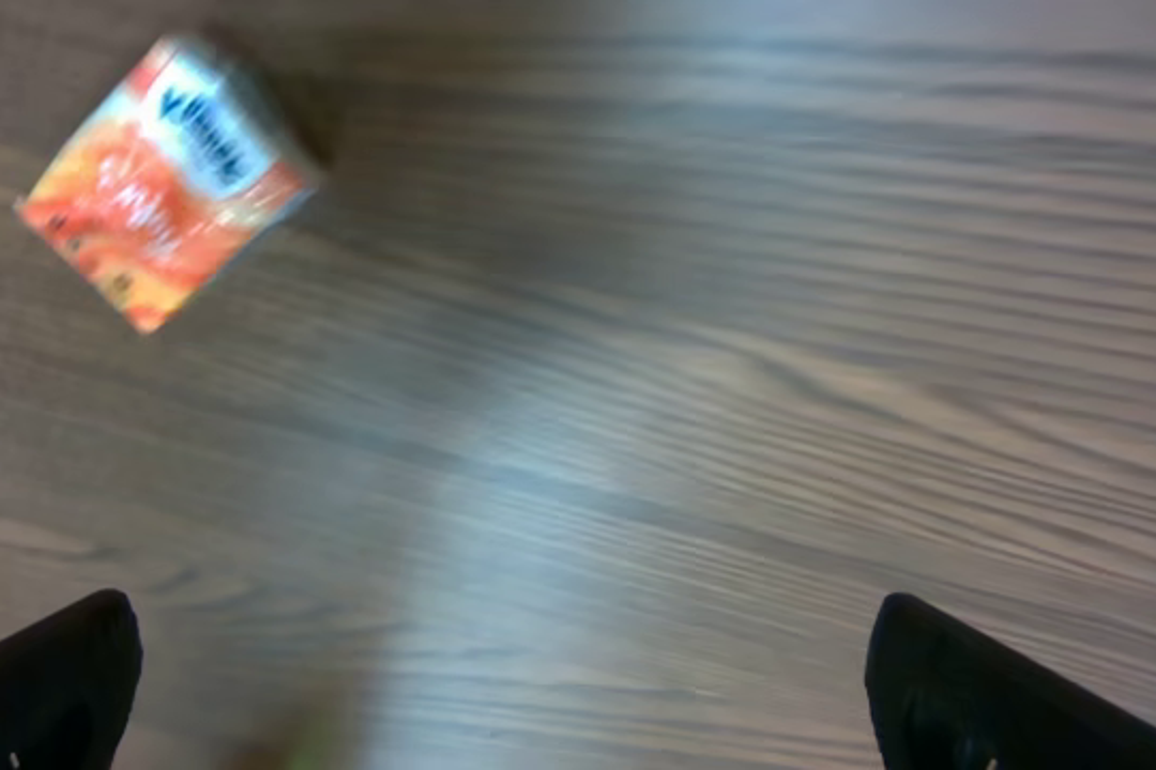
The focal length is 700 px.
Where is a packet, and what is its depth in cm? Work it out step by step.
Pixel: (178, 172)
Edges: (84, 273), (258, 92)
Span in pixels = √((258 - 84)² + (273 - 92)²) = 251 px
Physical span ≈ 7.6 cm
Depth = focal length × physical span / span in pixels = 700 × 7.6 / 251 = 21.2 cm
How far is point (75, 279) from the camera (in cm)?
24.2
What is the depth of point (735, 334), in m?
0.23
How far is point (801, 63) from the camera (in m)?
0.19
